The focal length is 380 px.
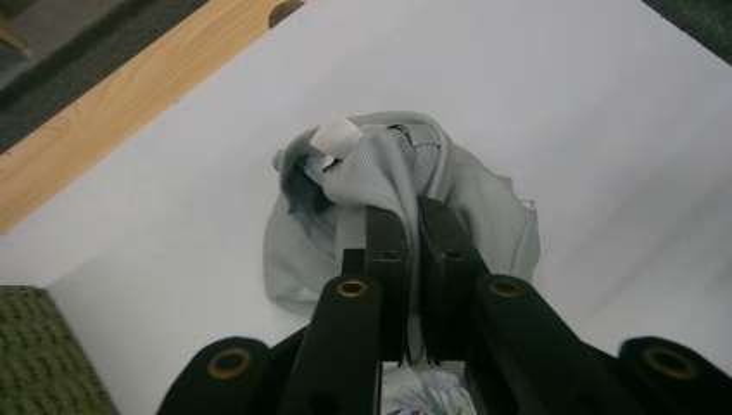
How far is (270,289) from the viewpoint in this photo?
0.305m

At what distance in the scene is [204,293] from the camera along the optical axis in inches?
12.56

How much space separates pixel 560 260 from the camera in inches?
11.71

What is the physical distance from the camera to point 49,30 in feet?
3.571

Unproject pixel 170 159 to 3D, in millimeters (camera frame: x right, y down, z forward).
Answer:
(-183, -45, 348)

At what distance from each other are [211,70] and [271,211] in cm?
18.8

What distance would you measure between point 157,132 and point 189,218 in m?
0.093

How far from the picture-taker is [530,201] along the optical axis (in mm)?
308

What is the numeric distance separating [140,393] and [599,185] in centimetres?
41.6

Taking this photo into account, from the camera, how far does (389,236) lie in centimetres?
8.9

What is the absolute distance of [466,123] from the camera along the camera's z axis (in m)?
0.329

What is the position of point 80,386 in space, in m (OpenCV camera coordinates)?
(-0.226, 0.141, 0.294)

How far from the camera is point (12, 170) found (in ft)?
1.256

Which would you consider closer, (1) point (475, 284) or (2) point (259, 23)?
(1) point (475, 284)

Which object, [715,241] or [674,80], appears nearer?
[715,241]

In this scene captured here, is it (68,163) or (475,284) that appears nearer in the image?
(475,284)

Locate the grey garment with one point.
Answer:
[484,203]

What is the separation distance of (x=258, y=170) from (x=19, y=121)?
3.762ft
